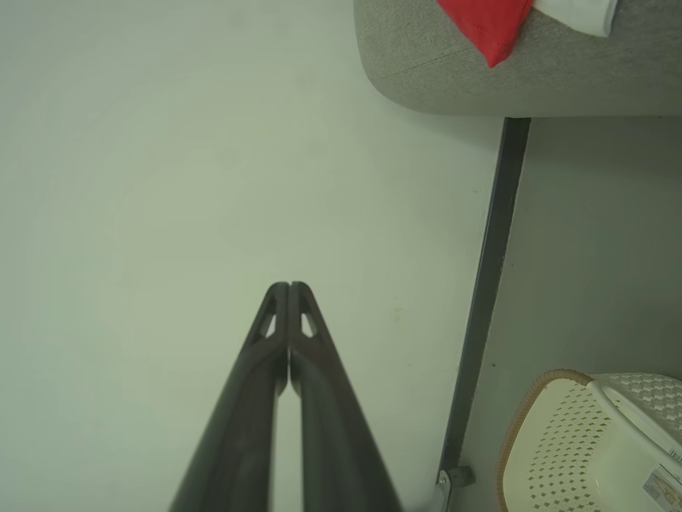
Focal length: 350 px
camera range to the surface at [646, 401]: 363 mm
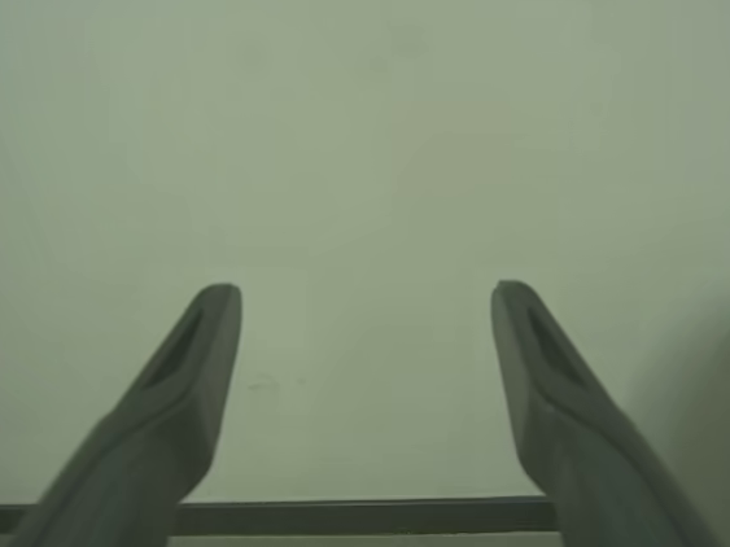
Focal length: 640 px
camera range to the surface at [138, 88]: 502 mm
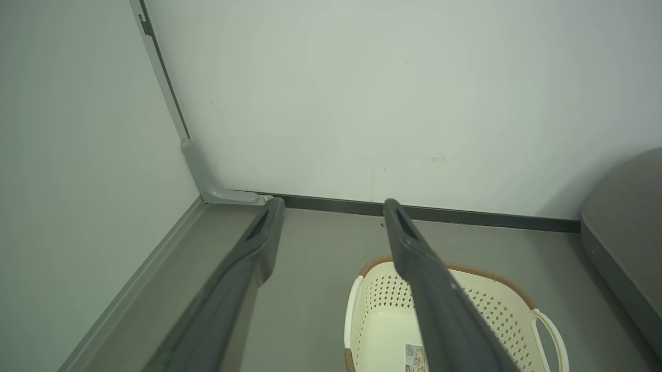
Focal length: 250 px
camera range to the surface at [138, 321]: 523 mm
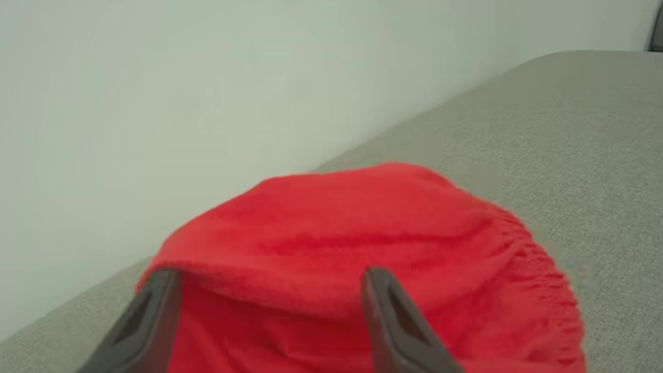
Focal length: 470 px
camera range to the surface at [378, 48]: 546 mm
